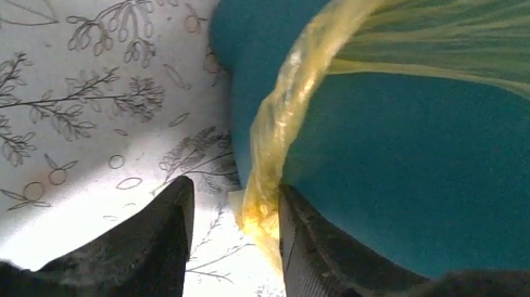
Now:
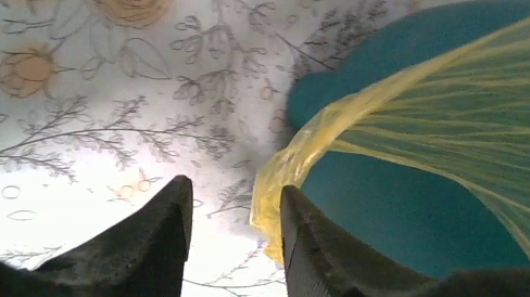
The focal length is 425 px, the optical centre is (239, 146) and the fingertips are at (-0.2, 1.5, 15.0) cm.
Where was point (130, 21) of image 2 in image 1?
out of view
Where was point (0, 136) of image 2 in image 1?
out of view
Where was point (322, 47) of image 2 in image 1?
out of view
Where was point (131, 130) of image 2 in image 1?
[18, 105]
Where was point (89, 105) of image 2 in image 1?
out of view
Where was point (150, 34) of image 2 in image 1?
out of view
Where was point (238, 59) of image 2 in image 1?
out of view
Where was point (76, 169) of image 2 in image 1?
out of view
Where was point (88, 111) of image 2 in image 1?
out of view
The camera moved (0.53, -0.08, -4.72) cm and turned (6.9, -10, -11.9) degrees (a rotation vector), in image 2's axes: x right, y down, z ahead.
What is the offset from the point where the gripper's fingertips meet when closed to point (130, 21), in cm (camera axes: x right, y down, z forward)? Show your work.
Match in image 1: out of view, so can't triangulate
Estimated depth: about 17.6 cm
Right of the camera = (x - centre x) * depth / focal length = (130 - 239) * 17.6 / 425 = -4.5 cm
Down from the camera = (y - centre y) * depth / focal length = (21 - 146) * 17.6 / 425 = -5.2 cm
From the fingertips = (right, down, depth) - fingertips = (-4.5, -5.2, 17.6) - (-0.2, 1.5, 15.0) = (-4.3, -6.7, 2.6) cm
If I closed now, would that point be between the fingertips? no
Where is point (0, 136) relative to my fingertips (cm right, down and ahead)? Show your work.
Match in image 1: out of view, so can't triangulate
Estimated depth: about 15.8 cm
Right of the camera = (x - centre x) * depth / focal length = (0 - 239) * 15.8 / 425 = -8.9 cm
Down from the camera = (y - centre y) * depth / focal length = (136 - 146) * 15.8 / 425 = -0.4 cm
From the fingertips = (right, down, depth) - fingertips = (-8.9, -0.4, 15.8) - (-0.2, 1.5, 15.0) = (-8.7, -1.9, 0.8) cm
If I closed now, would that point be between the fingertips? no
